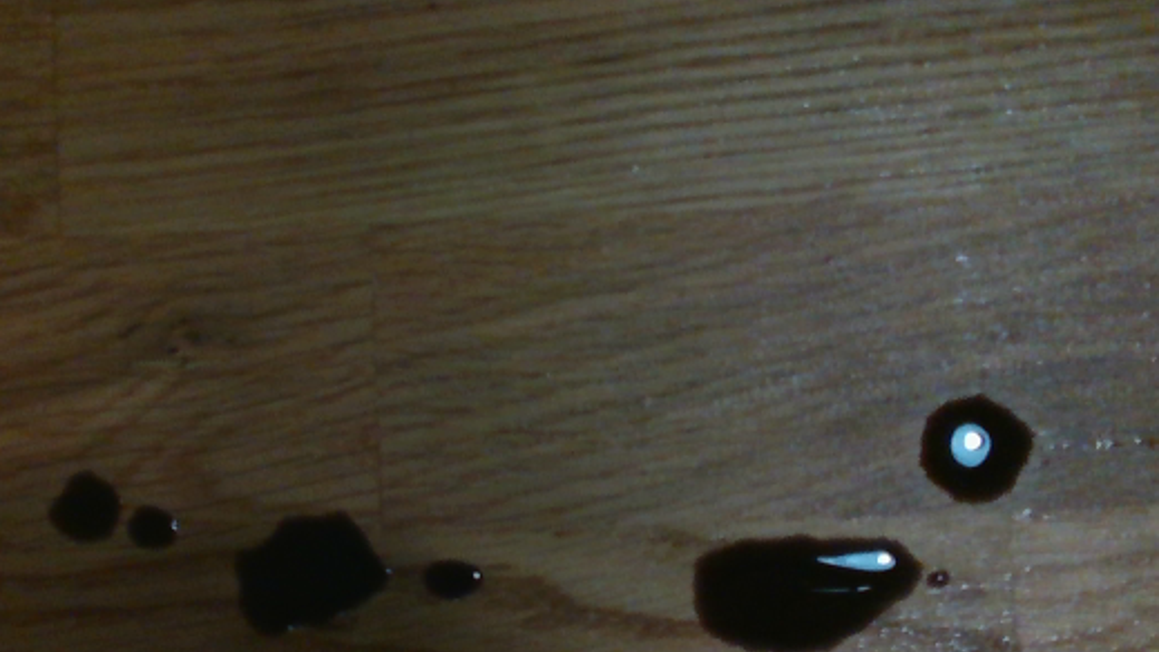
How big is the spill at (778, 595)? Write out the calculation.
Real size ≈ 3.2 cm
Endpoints: (695, 595), (907, 595)
Apparent size = 907 − 695 = 212 px
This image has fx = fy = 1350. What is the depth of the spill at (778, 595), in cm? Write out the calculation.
Distance from the camera = focal length × real size / apparent size = 1350 × 3.2 / 212 = 20.4 cm
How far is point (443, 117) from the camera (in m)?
0.21
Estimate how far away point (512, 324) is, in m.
0.21
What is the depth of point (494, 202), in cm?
20.8
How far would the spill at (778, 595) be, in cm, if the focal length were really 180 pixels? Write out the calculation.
Distance from the camera = focal length × real size / apparent size = 180 × 3.2 / 212 = 2.7 cm
